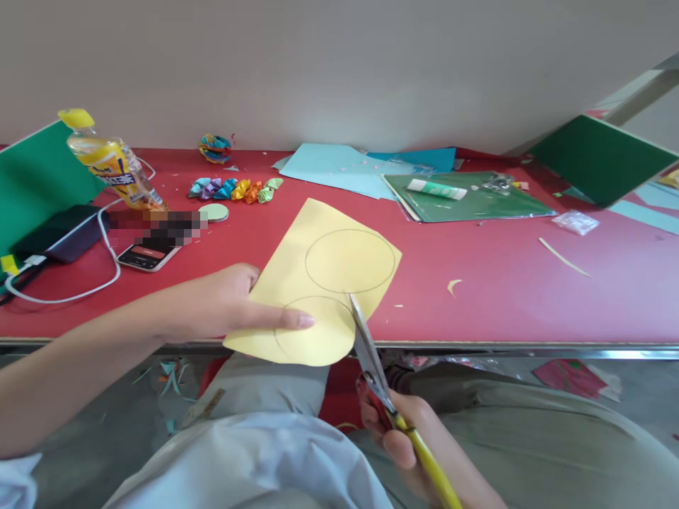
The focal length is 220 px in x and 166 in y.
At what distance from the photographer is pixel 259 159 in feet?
1.844

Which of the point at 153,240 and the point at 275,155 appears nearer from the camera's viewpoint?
the point at 153,240

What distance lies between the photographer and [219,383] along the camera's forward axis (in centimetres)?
35.5

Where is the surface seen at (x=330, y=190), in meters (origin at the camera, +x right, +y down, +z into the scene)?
(-0.022, -0.194, 0.518)

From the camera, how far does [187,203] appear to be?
404mm

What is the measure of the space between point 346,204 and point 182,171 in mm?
415

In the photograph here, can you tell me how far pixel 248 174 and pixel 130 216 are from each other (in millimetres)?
302

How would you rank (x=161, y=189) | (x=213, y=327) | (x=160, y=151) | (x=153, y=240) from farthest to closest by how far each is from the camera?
(x=160, y=151), (x=161, y=189), (x=153, y=240), (x=213, y=327)

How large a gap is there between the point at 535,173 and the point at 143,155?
3.403 feet

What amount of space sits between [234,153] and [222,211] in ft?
1.037

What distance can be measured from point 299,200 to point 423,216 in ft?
0.843

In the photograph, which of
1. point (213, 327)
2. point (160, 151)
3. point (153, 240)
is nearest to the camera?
point (213, 327)

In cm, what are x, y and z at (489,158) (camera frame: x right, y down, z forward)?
(40.0, -35.3, 73.6)

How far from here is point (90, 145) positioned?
0.225m

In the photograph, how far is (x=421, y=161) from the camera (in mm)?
648

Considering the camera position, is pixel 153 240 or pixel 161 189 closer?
pixel 153 240

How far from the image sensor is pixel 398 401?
0.218 m

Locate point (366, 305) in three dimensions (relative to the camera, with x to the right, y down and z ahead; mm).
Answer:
(19, 50, 179)

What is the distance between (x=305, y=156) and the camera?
56.1cm

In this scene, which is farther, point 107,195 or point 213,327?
point 107,195

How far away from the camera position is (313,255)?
0.163 metres

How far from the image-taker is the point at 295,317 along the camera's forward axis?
5.96 inches

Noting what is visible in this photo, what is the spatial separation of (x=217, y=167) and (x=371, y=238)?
0.548m
